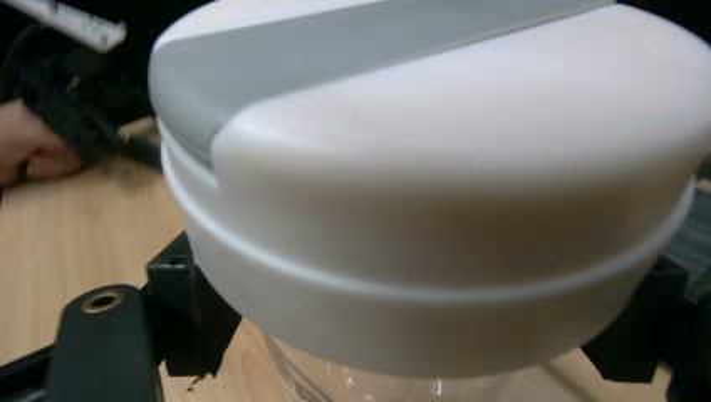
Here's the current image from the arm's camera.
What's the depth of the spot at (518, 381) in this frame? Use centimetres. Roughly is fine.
17 centimetres.
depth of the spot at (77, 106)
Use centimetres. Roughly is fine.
30 centimetres.
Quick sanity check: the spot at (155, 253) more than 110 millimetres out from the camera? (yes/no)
Yes.
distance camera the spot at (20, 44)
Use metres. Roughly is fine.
0.28 metres.
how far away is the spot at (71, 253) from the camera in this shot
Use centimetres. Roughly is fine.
27 centimetres.
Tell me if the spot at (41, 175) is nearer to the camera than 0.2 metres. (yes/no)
No.
